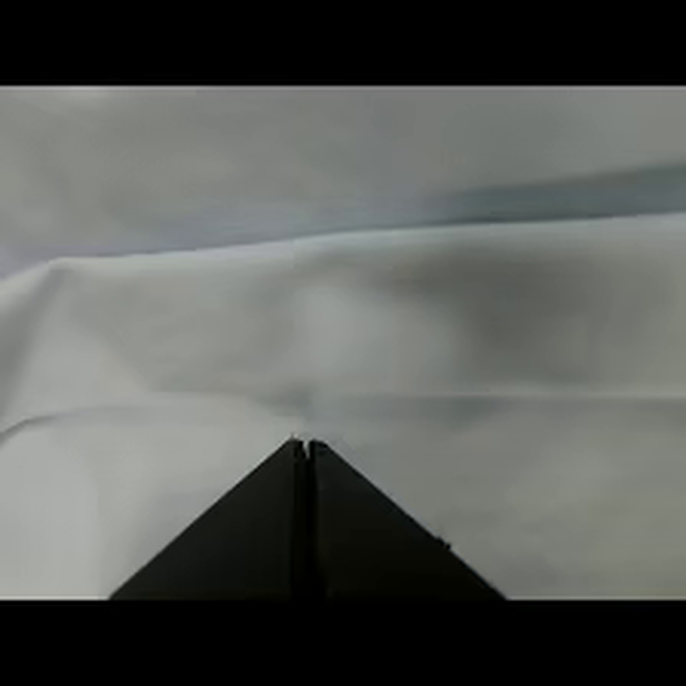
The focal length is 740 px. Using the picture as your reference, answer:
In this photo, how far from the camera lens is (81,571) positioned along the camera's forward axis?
21.5cm

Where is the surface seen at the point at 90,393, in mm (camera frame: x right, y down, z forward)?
(-67, 11, 213)

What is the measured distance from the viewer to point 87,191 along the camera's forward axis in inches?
7.95

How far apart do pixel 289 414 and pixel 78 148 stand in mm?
111

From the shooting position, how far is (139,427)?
223 mm

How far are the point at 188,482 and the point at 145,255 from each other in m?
0.073

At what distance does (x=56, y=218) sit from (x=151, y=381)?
56 millimetres

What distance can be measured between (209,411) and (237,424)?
0.012m

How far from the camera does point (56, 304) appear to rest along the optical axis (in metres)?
0.204

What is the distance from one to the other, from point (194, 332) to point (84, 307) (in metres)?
0.036

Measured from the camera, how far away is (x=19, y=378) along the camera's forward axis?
200 millimetres

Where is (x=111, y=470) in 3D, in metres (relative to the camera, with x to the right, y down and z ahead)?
(-0.062, 0.034, 0.219)

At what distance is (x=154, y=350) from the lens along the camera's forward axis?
0.223 meters

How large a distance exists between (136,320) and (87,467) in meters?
0.045

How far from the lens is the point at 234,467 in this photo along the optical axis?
0.247m

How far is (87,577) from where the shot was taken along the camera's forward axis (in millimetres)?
217

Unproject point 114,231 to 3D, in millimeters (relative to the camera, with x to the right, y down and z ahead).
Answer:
(-58, -35, 209)

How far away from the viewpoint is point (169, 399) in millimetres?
229
